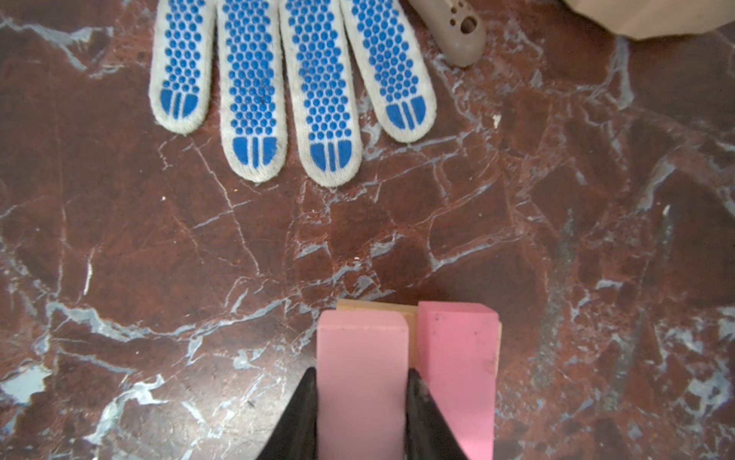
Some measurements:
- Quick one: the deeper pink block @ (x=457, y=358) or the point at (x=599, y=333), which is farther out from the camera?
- The point at (x=599, y=333).
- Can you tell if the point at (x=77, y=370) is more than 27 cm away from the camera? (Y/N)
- N.
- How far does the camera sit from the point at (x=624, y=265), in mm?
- 136 mm.
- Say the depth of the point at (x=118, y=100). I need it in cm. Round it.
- 12 cm.
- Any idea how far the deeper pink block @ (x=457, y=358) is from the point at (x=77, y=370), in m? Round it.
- 0.17 m.
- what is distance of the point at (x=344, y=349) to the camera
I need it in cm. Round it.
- 8 cm.
